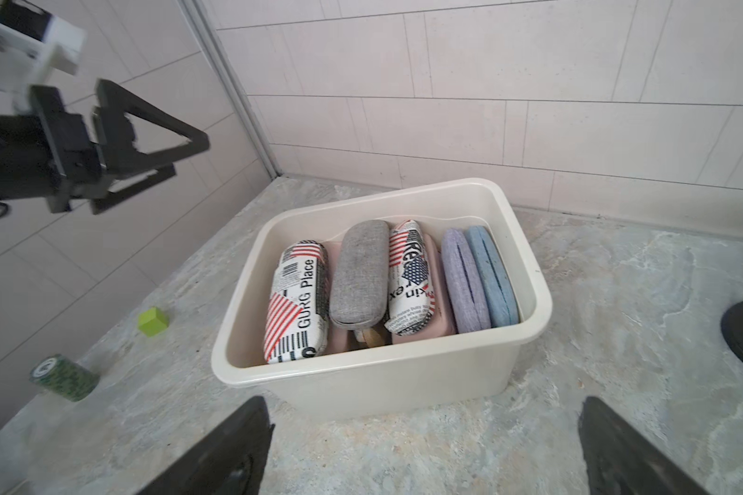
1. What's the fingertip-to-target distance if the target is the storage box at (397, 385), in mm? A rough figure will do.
roughly 262 millimeters
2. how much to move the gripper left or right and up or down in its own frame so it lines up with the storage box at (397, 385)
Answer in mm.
25 millimeters left, 199 millimeters down
